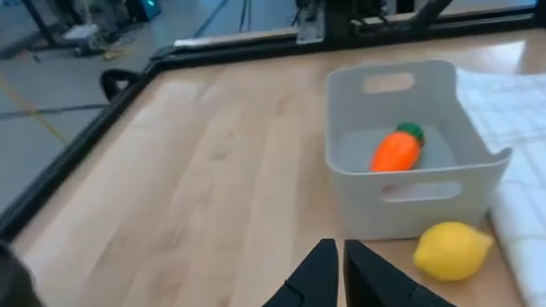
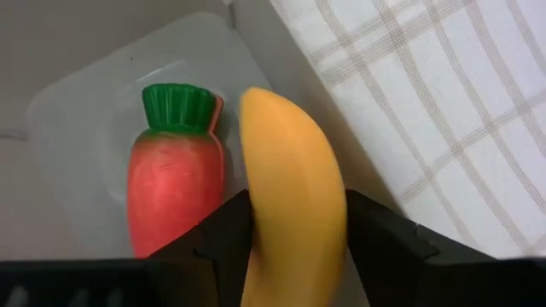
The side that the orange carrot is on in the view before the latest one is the right.
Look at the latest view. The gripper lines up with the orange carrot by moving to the left.
